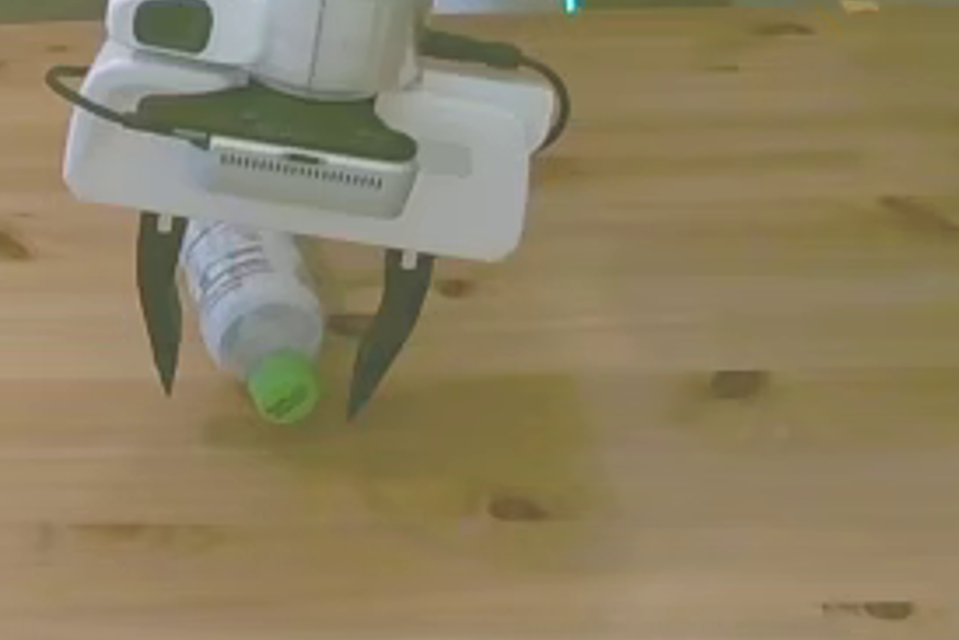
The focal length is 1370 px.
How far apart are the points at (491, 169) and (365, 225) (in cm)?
6.0
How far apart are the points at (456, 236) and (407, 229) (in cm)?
2.1
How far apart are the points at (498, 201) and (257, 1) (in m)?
0.139
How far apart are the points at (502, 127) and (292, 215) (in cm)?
9.8
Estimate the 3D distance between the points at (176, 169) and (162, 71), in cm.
5.0
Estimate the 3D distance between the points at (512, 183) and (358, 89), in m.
0.085
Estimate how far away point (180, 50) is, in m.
0.549
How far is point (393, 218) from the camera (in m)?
0.590
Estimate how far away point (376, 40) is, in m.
0.537
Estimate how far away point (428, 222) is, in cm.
58.9
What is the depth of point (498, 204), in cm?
58.4
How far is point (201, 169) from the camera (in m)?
0.587
